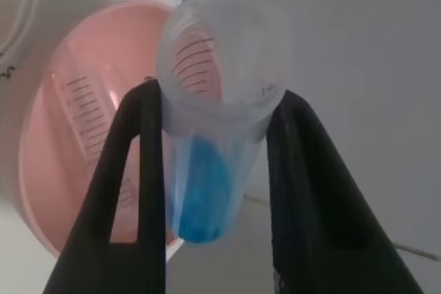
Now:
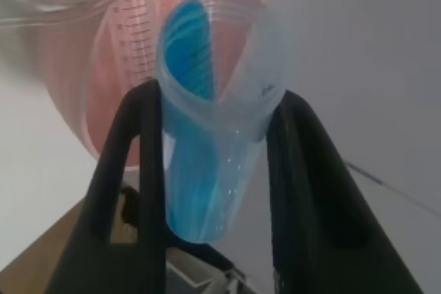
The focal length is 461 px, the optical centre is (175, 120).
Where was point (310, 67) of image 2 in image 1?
hidden
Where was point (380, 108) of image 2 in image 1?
[396, 169]
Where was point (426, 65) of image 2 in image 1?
[418, 109]
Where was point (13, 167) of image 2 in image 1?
out of view
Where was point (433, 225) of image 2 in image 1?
out of view
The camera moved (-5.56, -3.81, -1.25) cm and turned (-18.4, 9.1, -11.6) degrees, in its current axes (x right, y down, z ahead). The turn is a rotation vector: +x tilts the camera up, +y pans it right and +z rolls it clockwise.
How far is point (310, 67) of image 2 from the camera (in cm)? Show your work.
In image 1: hidden, so can't triangulate
Depth by eye ≈ 38.2 cm
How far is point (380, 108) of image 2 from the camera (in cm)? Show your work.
In image 1: (396, 169)
Lens distortion: small
Corrected for the turn = (396, 169) rotated by (18.4, -9.1, 11.6) degrees = (314, 56)
Disparity in x = 314 - 380 = -66 px
Pixels from centre = 314 - 175 = 139 px
Depth = (focal length · move right - pixels from centre · move ahead) / disparity = (461 · (-5.56) - 139 · (-1.25)) / (-66) = (-2563.16 - (-173.75)) / (-66) = -2389.41 / (-66) = 36.2 cm
